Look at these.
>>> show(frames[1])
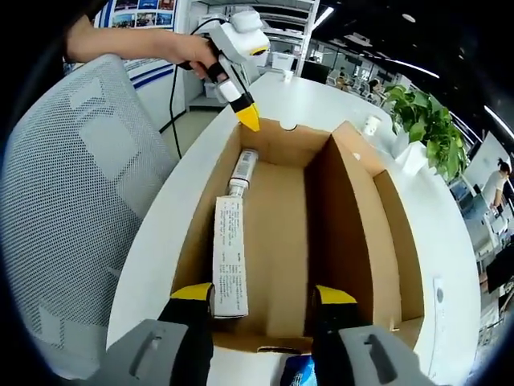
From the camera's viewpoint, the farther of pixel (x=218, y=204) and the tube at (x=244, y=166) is the tube at (x=244, y=166).
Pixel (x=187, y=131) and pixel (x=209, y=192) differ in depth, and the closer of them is pixel (x=209, y=192).
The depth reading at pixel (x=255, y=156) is 280 millimeters.
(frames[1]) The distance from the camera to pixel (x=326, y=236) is 212 millimeters.
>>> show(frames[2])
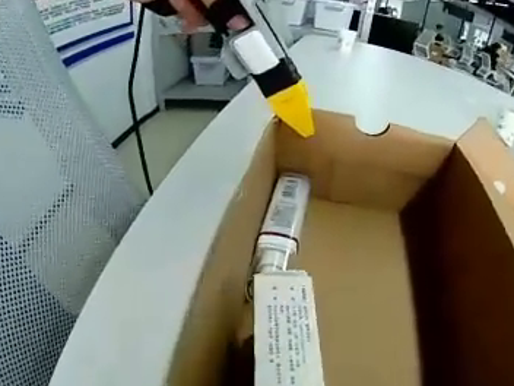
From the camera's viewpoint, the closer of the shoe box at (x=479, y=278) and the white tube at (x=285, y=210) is the shoe box.
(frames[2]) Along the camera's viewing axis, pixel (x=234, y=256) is 158 millimeters out.
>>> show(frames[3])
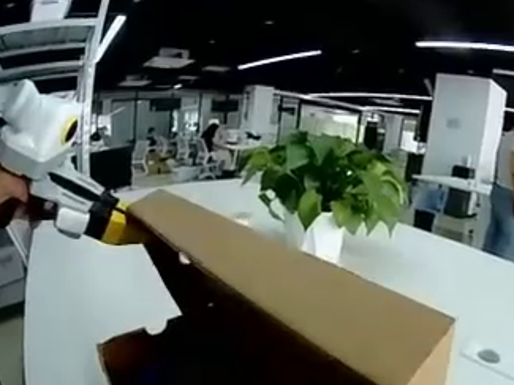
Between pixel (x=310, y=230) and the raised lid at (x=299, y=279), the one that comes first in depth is the raised lid at (x=299, y=279).
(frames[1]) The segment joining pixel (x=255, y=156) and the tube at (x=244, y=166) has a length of 37 millimeters.
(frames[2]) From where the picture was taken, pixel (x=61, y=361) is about 157 millimeters away.
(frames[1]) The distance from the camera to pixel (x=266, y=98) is 568 millimeters.
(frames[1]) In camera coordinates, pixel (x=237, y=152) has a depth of 263 millimeters.
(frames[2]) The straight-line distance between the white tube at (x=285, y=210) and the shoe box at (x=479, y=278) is 145 millimeters.
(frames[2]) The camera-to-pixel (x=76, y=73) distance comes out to 1480 millimeters.
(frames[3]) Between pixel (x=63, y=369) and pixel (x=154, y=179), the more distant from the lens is pixel (x=154, y=179).
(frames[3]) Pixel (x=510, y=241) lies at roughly 2105 millimeters from the camera.
